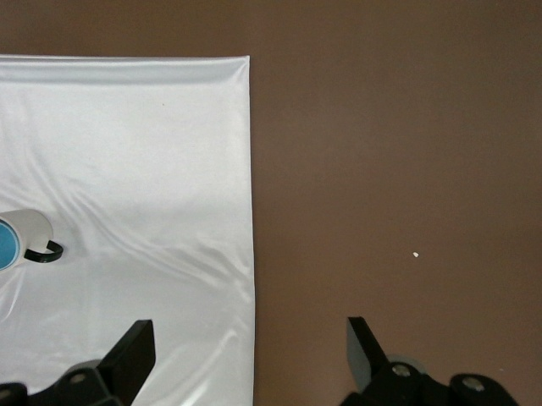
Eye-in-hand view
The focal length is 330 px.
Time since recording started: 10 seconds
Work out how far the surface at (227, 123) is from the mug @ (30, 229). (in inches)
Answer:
approx. 14.2 inches
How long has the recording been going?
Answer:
The recording has been going for 10 seconds.
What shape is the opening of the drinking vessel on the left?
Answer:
Round
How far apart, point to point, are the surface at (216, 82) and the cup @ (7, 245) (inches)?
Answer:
approx. 16.1 inches
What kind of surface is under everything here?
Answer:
It's a plain, smooth brown surface, partly covered on the left by a white cloth.
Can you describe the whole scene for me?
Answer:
A shiny, slightly wrinkled white cloth covers the left part of a brown surface, and a white mug with a blue inside and a black handle lies on it at the left edge. Two black gripper fingers reach in from the bottom, and the right side is bare apart from a tiny white speck.
